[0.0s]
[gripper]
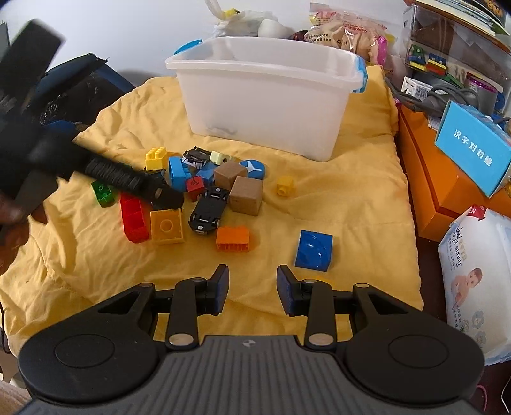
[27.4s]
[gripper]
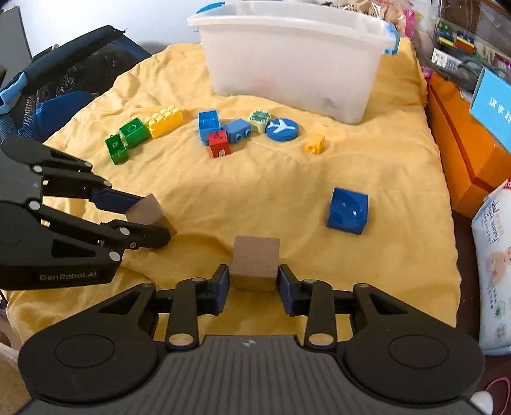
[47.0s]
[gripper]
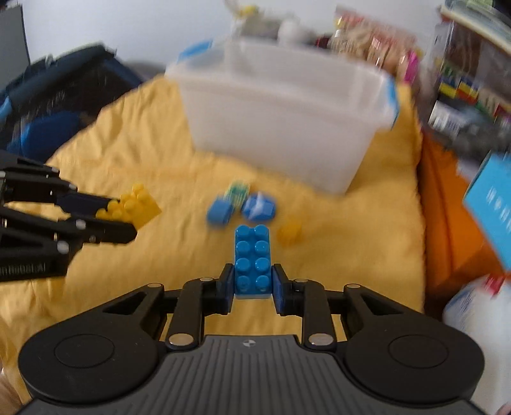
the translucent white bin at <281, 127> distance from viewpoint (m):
0.246
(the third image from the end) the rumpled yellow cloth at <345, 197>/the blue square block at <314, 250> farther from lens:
rumpled yellow cloth
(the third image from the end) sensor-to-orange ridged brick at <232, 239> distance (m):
0.219
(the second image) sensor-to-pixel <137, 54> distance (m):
0.627
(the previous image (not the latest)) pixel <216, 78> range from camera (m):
0.315
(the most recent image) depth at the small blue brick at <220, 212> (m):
0.250
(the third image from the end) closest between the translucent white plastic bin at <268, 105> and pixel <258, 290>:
pixel <258, 290>
